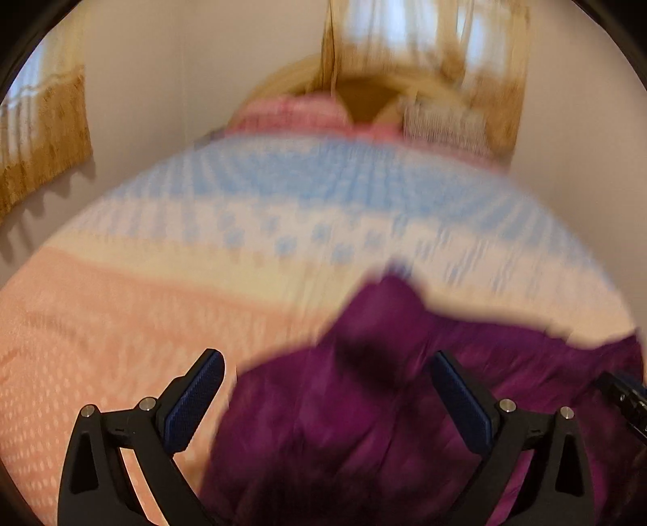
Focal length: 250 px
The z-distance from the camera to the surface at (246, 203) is 15.7 inches.
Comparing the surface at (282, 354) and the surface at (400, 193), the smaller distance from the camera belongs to the surface at (282, 354).
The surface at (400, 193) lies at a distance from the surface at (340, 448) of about 18.8 inches.
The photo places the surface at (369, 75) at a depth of 43.6 inches.
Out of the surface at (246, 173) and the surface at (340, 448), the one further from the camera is the surface at (246, 173).
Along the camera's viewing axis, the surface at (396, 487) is 4.3 inches out.
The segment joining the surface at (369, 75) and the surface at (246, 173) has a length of 47.3 inches.
